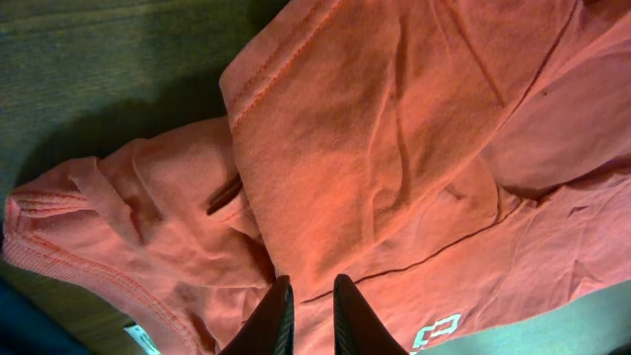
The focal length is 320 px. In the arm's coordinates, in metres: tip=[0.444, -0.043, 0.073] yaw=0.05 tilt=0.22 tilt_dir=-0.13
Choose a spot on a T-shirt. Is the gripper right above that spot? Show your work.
T-shirt: at (394, 129)
Where the gripper would land: (287, 196)
Gap right in the image ~ 0.053 m
Gap up in the image ~ 0.024 m
Image right, in the arm's axes = (cos(yaw), sin(yaw)) = (cos(0.05), sin(0.05)) = (0.999, 0.050)
Image up, in the arm's axes = (-sin(yaw), cos(yaw)) = (-0.050, 0.999)
Move = gap right * image right + gap up * image up = 0.053 * (0.999, 0.050) + 0.024 * (-0.050, 0.999) = (0.052, 0.027) m
New position = tip + move = (0.444, -0.043) + (0.052, 0.027) = (0.496, -0.016) m
Length of the move = sqrt(0.052**2 + 0.027**2) = 0.059 m
Lined up (within 0.02 m)? 0.059 >= 0.02, so no
